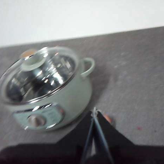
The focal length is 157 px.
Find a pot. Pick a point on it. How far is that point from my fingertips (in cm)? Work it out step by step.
Where the fingertips would meet: pixel (95, 114), depth ≈ 13.4 cm
Pot: pixel (51, 101), depth ≈ 35.7 cm
Forward = object depth - fingertip depth = 35.7 - 13.4 = 22.3 cm
Right of the fingertips ≈ -10.0 cm
Down from the fingertips ≈ 1.5 cm
Distance = √(forward² + right² + down²) = √(22.3² + (-10.0)² + 1.5²) = 24.5 cm
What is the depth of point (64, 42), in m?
0.829
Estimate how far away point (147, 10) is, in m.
0.673
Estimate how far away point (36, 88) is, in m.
0.508
